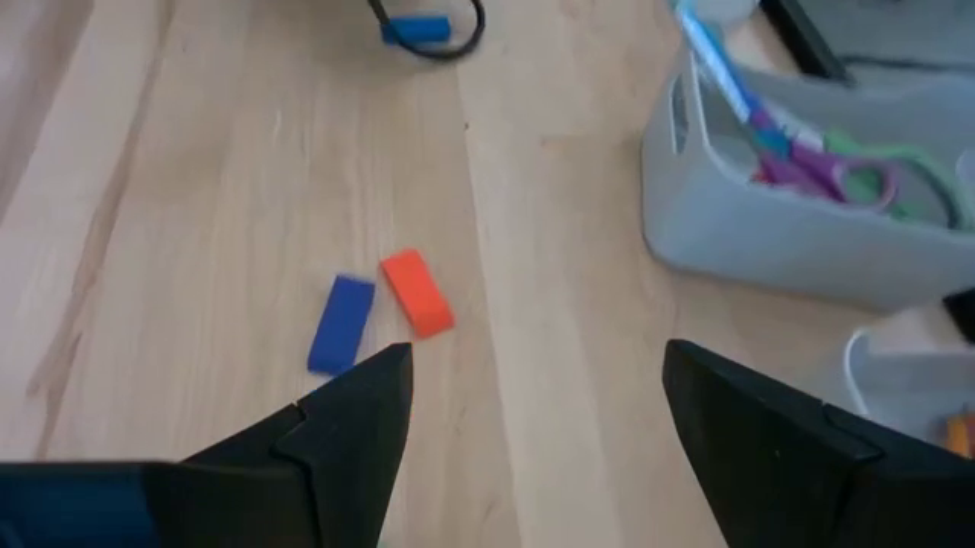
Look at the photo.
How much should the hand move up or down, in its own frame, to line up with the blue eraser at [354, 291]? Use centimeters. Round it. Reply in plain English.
The up/down move of the end effector in its own frame that lines it up with the blue eraser at [354, 291] is 4cm down.
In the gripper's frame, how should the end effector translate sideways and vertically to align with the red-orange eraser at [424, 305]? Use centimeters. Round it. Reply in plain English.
To line the gripper up with the red-orange eraser at [424, 305] in its own frame, it should move 4cm left and 4cm down.
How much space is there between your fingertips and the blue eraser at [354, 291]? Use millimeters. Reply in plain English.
The straight-line distance between the gripper tips and the blue eraser at [354, 291] is 156mm.
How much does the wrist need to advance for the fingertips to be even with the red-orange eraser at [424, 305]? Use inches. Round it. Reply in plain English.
The along-axis distance from the fingertips to the red-orange eraser at [424, 305] works out to 5in.
